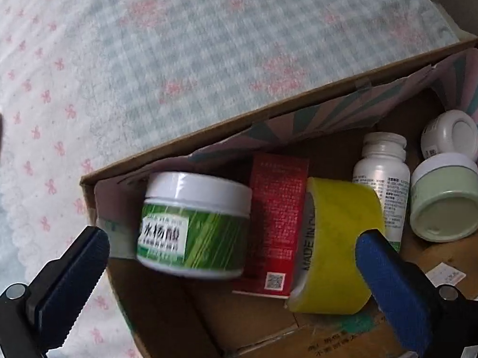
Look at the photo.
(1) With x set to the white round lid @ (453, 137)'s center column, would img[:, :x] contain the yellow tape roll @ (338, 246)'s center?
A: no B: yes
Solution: B
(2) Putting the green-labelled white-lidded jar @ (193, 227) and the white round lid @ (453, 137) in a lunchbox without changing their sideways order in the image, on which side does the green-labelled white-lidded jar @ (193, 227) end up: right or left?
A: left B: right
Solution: A
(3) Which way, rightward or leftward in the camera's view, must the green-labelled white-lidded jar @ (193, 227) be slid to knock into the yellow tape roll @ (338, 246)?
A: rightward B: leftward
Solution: A
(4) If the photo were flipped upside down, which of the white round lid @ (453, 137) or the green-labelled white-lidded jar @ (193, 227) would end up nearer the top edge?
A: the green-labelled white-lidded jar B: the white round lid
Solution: A
